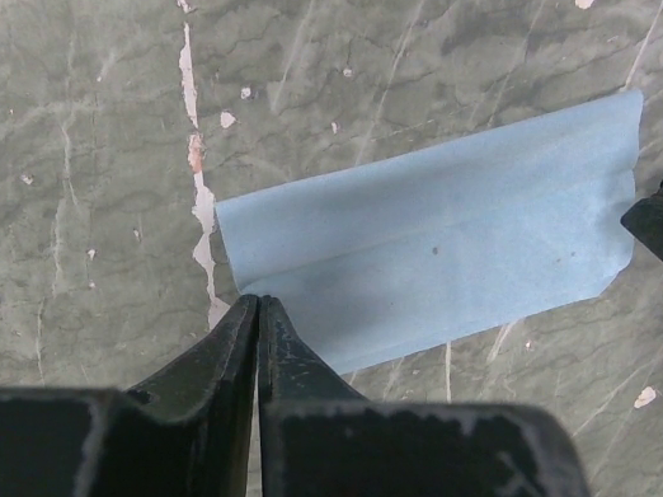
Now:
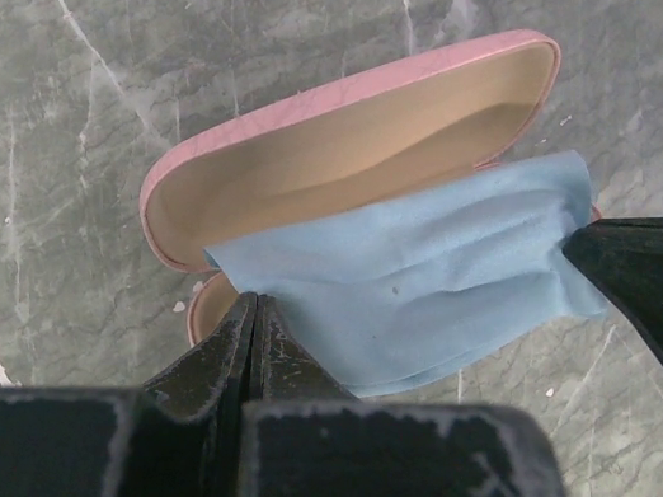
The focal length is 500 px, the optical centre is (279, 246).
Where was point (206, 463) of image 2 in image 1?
on the gripper
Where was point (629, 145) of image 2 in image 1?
out of view
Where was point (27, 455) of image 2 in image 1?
on the gripper
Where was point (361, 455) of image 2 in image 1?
on the gripper
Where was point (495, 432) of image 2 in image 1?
on the gripper
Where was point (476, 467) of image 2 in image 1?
on the gripper
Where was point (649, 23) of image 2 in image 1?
out of view
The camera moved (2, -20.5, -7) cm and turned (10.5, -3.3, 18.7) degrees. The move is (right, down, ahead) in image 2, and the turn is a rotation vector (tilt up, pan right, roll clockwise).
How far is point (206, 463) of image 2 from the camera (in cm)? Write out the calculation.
In image 1: it moves with the camera, so can't triangulate
Depth by eye ≈ 4.7 cm
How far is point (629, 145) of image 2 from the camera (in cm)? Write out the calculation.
In image 1: out of view, so can't triangulate
Depth by eye ≈ 23.8 cm
